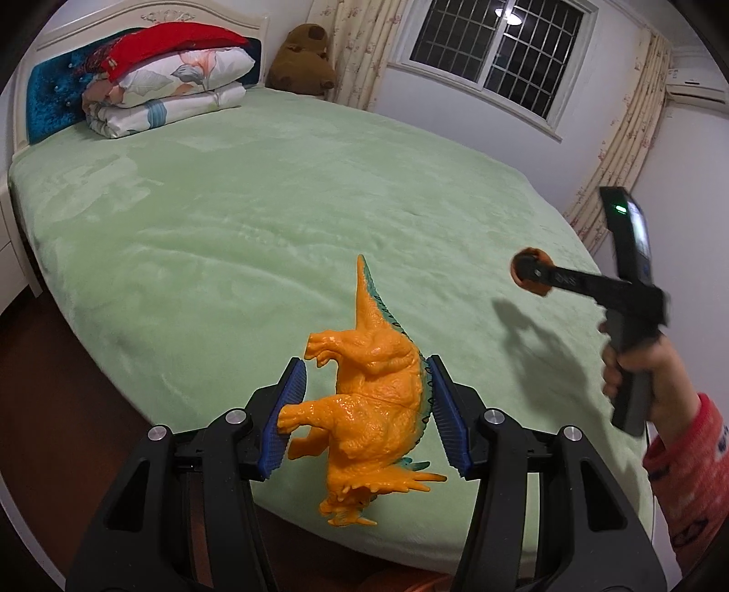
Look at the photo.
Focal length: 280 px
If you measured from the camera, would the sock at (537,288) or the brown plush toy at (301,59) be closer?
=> Closer: the sock
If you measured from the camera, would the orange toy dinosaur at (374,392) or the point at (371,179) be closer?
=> Closer: the orange toy dinosaur at (374,392)
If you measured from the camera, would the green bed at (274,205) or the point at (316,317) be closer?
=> Closer: the point at (316,317)
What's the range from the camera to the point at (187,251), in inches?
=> 9.7 inches from the camera.
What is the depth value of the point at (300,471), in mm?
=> Roughly 151 millimeters.
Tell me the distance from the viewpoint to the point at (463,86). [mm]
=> I'd say 1660 millimeters.
